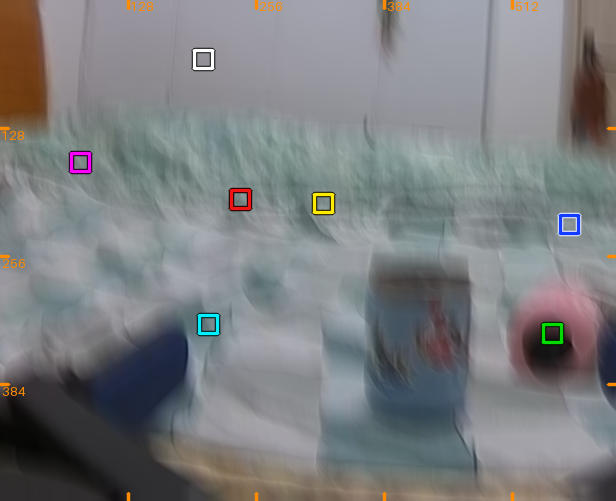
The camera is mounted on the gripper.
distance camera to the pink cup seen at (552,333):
0.53 m
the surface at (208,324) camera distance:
0.67 m
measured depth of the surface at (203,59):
2.55 m
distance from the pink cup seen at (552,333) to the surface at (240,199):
0.89 m
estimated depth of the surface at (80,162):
1.45 m
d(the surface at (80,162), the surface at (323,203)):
0.59 m
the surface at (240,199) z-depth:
1.33 m
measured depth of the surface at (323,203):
1.33 m
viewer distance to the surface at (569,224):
1.23 m
